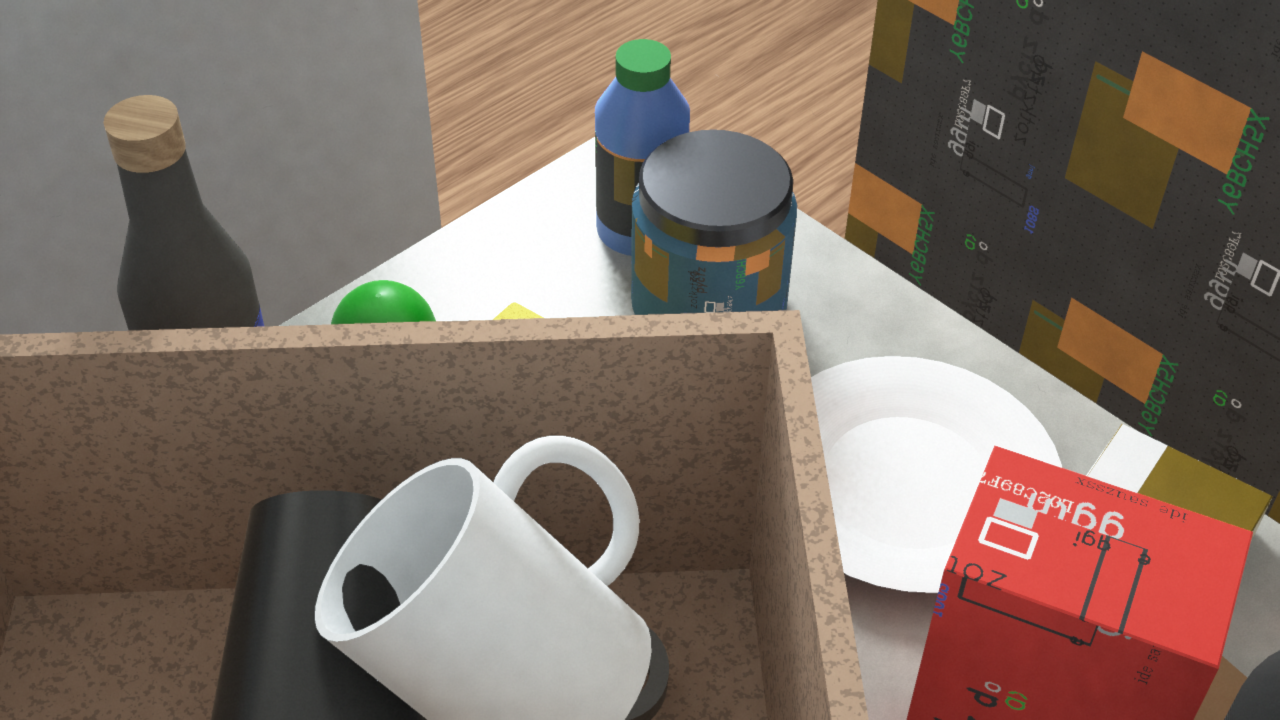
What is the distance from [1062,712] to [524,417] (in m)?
0.25

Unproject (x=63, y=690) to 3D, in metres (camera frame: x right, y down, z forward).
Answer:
(-0.265, 0.152, 0.750)

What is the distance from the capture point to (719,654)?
767 mm

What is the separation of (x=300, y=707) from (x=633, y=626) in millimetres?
126

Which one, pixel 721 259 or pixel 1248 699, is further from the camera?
pixel 721 259

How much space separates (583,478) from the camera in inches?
29.23

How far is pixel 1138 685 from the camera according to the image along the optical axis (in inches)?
22.85

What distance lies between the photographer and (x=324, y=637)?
0.58 m

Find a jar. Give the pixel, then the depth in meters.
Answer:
(712, 226), 0.832 meters

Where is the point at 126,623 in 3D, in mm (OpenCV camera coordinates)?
(-244, 125, 775)

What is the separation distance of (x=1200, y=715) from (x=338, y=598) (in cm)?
38.5

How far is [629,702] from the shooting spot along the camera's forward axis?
602 mm

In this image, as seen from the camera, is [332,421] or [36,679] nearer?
[332,421]

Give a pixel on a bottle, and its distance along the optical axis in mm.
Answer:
(632,132), 892 mm

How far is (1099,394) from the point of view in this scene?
1.25m

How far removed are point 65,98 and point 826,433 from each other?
54.1cm

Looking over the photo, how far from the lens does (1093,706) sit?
60.0 centimetres

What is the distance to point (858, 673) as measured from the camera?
1.859 feet

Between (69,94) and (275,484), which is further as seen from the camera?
(69,94)
